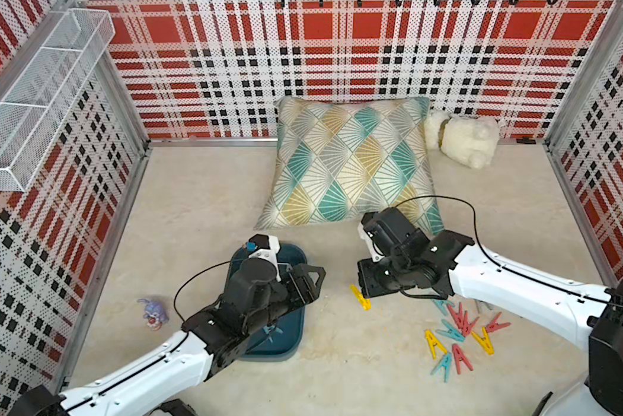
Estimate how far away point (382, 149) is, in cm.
99.0
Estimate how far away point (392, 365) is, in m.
0.84
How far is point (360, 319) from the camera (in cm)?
89.9
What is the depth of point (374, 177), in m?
0.95
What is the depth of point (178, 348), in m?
0.56
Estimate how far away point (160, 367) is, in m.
0.52
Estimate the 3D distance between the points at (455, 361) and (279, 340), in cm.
35.1
